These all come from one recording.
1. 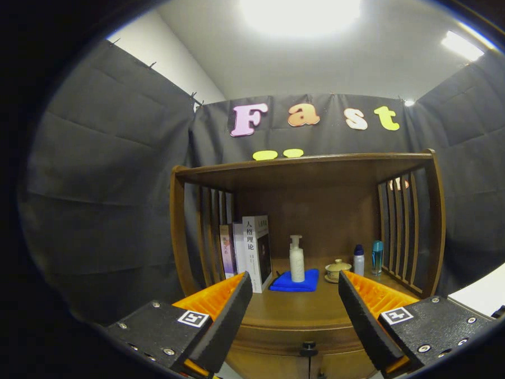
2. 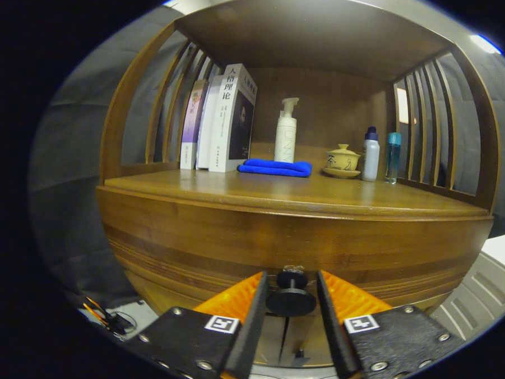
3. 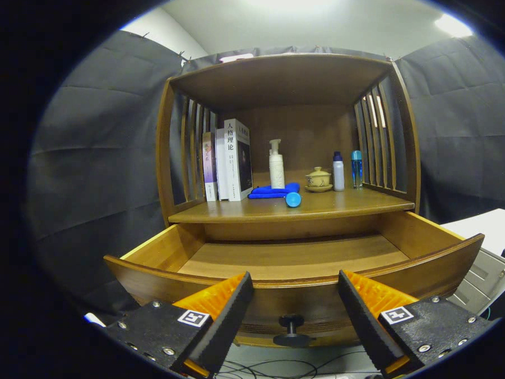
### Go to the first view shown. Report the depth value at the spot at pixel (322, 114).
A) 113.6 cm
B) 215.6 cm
A)

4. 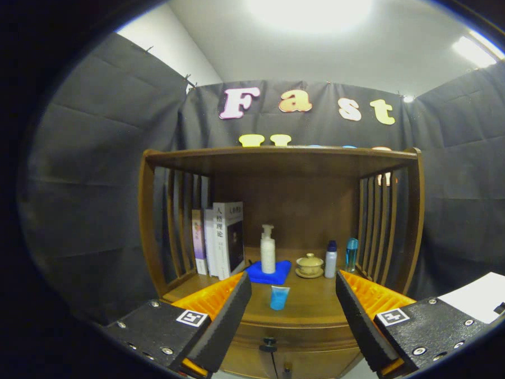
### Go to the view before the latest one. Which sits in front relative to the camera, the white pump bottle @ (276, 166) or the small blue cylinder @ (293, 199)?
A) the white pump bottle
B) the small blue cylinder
B)

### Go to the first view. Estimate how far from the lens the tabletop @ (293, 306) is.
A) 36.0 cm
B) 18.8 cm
A)

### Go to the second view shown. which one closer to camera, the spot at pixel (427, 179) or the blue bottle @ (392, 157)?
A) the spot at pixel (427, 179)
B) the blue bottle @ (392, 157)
A)

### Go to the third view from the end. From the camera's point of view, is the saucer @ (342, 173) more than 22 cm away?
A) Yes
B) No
A)

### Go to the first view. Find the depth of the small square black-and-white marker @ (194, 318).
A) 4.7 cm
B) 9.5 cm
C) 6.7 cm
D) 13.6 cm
C)

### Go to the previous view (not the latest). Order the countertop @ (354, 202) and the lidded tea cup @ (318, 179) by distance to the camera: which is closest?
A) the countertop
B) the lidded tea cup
A)

